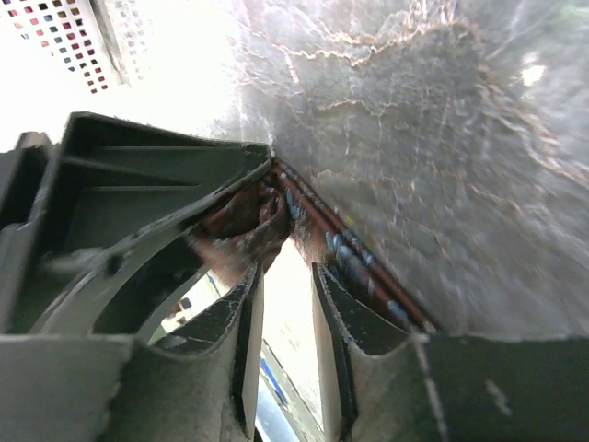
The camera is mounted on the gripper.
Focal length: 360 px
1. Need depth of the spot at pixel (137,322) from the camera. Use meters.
around 0.153 meters
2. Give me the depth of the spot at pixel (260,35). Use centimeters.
around 13.4 centimeters
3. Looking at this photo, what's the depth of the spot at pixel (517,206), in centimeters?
around 7.6 centimeters
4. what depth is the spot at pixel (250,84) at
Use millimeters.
around 156 millimeters
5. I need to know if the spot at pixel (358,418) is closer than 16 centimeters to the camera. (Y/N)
Y
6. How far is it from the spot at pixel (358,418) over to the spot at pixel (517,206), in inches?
around 2.1 inches
